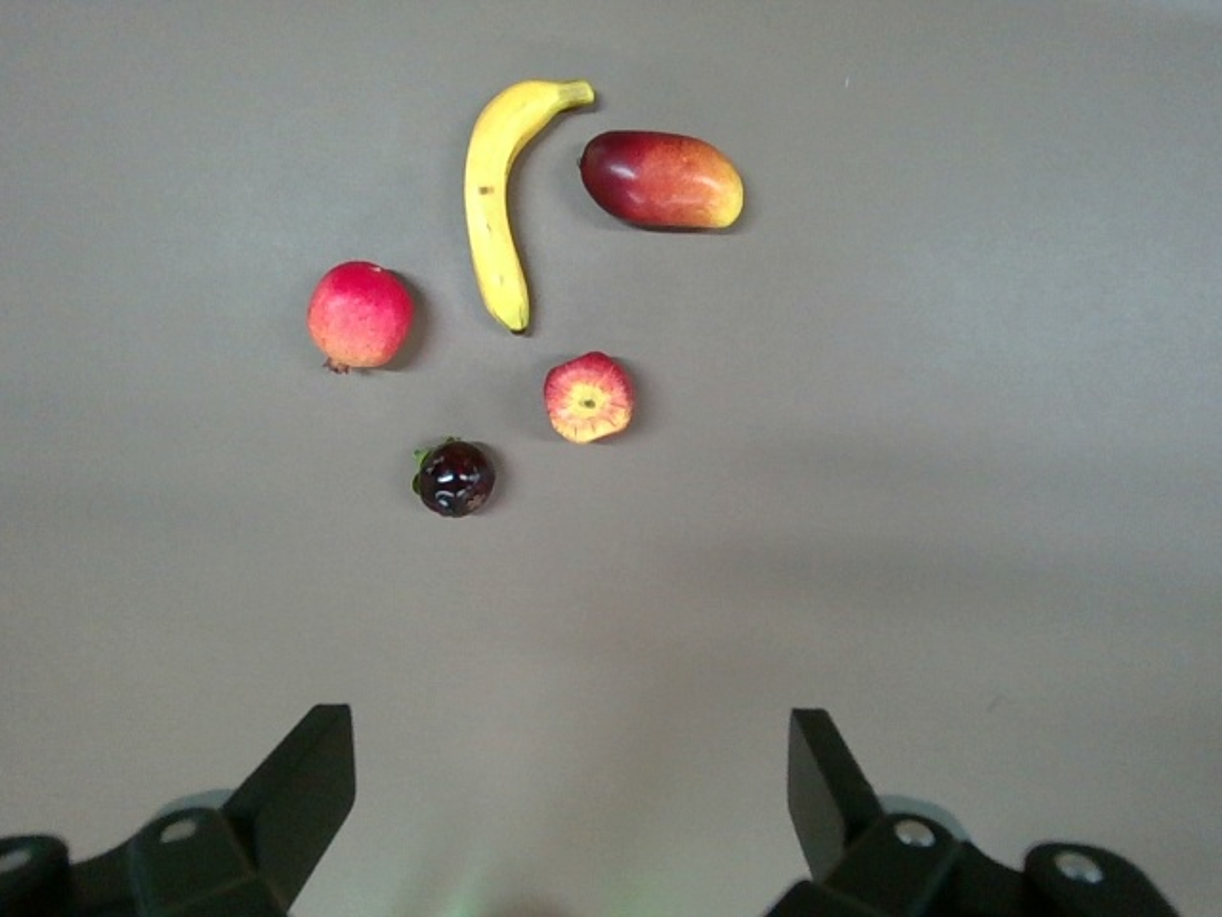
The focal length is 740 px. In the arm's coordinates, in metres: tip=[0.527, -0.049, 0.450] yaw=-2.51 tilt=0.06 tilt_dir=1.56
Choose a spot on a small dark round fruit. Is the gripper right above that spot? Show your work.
Small dark round fruit: at (455, 476)
Going straight down, the gripper lands at: (623, 468)
Gap right in the image ≈ -0.129 m
Gap up in the image ≈ 0.003 m
Image right, in the arm's axes = (cos(yaw), sin(yaw)) = (cos(-2.51), sin(-2.51)) = (-0.807, -0.590)
Image up, in the arm's axes = (-sin(yaw), cos(yaw)) = (0.590, -0.807)
Move = gap right × image right + gap up × image up = -0.129 × (-0.807, -0.590) + 0.003 × (0.590, -0.807) = (0.106, 0.074) m
New position = tip + move = (0.527, -0.049) + (0.106, 0.074) = (0.633, 0.025) m
Distance to move = √(0.106² + 0.074²) = 0.129 m
Lined up (within 0.02 m)? 0.129 ≥ 0.02, so no
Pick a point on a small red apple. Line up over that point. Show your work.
Small red apple: at (587, 390)
Going straight down, the gripper lands at: (623, 468)
Gap right in the image ≈ -0.024 m
Gap up in the image ≈ 0.067 m
Image right, in the arm's axes = (cos(yaw), sin(yaw)) = (cos(-2.51), sin(-2.51)) = (-0.807, -0.590)
Image up, in the arm's axes = (-sin(yaw), cos(yaw)) = (0.590, -0.807)
Move = gap right × image right + gap up × image up = -0.024 × (-0.807, -0.590) + 0.067 × (0.590, -0.807) = (0.059, -0.040) m
New position = tip + move = (0.527, -0.049) + (0.059, -0.040) = (0.586, -0.089) m
Distance to move = √(0.059² + (-0.040)²) = 0.071 m
Lined up already (within 0.02 m)? 0.071 ≥ 0.02, so no
